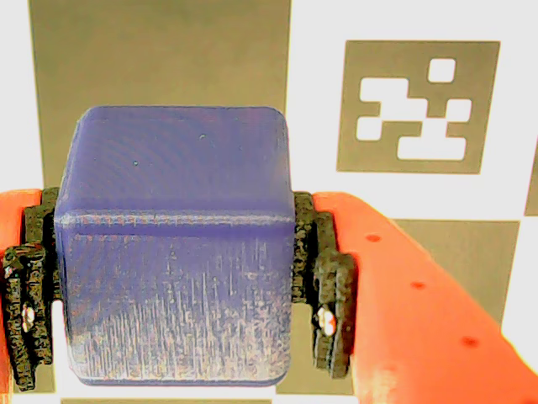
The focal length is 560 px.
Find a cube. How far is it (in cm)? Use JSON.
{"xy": [174, 214], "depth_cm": 10.6}
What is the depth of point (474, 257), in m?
0.299
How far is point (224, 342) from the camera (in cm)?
11.5
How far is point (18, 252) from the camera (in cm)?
10.4
